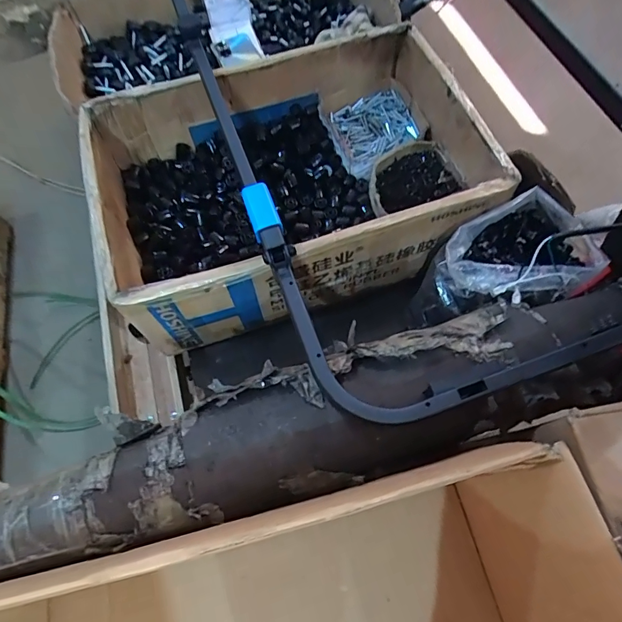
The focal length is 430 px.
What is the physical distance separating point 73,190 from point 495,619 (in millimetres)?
1913

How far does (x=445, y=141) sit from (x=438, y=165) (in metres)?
0.036

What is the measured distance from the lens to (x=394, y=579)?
1.663 ft

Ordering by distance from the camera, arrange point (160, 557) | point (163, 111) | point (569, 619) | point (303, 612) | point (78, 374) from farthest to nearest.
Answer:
1. point (78, 374)
2. point (163, 111)
3. point (303, 612)
4. point (569, 619)
5. point (160, 557)

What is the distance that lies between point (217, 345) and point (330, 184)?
315 mm

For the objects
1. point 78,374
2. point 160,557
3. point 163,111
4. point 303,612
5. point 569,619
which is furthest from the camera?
point 78,374

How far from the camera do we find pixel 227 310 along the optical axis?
0.553 metres

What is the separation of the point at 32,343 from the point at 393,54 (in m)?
1.375

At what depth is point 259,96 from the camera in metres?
0.675

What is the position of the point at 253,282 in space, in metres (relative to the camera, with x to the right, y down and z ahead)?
(-0.068, -0.034, 0.509)

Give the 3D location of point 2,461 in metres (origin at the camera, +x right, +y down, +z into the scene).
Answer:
(-0.881, 0.429, 1.224)

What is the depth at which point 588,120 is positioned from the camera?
153.3 cm

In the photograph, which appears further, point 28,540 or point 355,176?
point 355,176

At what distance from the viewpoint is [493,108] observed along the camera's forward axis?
1.450 meters

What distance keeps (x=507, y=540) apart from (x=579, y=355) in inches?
7.32

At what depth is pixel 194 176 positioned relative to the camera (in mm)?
703

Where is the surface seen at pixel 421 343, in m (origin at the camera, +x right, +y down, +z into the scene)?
(0.109, 0.032, 0.424)

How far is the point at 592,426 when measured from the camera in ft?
1.140

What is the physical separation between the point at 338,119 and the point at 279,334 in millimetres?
383

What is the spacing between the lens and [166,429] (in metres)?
0.436

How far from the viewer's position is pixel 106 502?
1.258 feet

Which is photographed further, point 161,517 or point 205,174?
point 205,174

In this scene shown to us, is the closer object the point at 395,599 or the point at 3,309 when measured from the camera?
the point at 395,599
